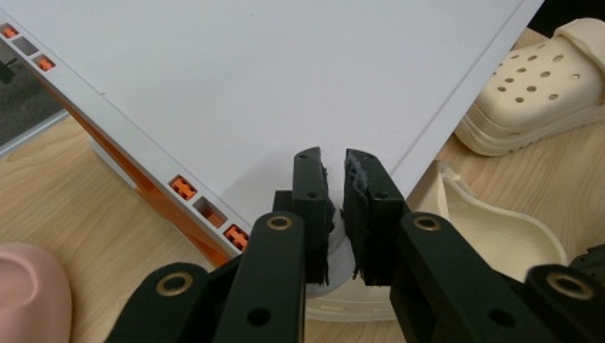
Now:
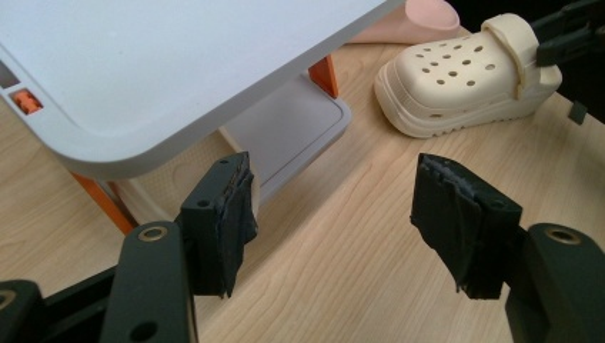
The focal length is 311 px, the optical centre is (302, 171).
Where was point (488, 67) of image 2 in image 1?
[572, 78]
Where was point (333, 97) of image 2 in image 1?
hidden
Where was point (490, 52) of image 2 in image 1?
[571, 60]
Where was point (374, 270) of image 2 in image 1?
hidden
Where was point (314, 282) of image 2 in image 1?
hidden
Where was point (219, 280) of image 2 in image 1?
on the gripper
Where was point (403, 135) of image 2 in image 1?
[478, 155]
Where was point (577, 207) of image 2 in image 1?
out of view
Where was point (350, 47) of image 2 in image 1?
hidden
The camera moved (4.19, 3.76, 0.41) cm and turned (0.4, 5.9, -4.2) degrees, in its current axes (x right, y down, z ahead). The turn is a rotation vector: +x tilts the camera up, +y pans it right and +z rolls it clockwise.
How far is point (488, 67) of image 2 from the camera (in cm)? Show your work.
In image 1: (572, 78)
Lens distortion: small
Corrected for the turn = (572, 78) rotated by (-0.4, -5.9, 4.2) degrees = (525, 105)
Disparity in y = 105 − 67 = 38 px
Pixels from centre = 105 − 171 = -66 px
Depth = (focal length × move down − pixels from centre × move ahead) ÷ disparity = (311 × 3.76 − (-66) × 0.41) ÷ 38 = (1169.36 − (-27.06)) ÷ 38 = 1196.42 ÷ 38 = 31.5 cm
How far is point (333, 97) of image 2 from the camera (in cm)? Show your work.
In image 1: hidden, so can't triangulate
Estimated depth ≈ 33.8 cm
